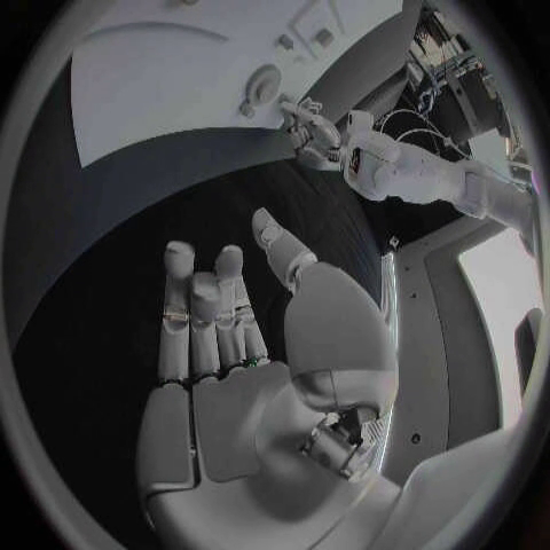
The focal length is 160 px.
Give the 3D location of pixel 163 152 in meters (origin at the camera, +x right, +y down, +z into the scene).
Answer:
(-0.151, -0.136, 0.157)

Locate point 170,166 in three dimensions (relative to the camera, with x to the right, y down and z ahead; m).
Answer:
(-0.159, -0.136, 0.188)

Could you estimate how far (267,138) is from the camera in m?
0.335

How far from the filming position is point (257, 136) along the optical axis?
11.95 inches

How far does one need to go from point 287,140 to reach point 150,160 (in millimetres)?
409

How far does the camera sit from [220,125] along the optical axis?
0.194 meters

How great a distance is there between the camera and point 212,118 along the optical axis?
0.170 m

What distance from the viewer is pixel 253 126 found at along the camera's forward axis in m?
0.254

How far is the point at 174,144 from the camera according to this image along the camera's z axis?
0.162 m

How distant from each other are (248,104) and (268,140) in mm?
190

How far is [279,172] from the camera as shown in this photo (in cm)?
112.4

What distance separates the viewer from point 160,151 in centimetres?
15.2

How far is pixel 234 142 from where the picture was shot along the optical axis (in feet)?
0.868

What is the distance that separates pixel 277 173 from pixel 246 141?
3.015 feet

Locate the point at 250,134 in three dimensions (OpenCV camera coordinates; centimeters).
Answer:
(-4.4, -24.0, 27.7)
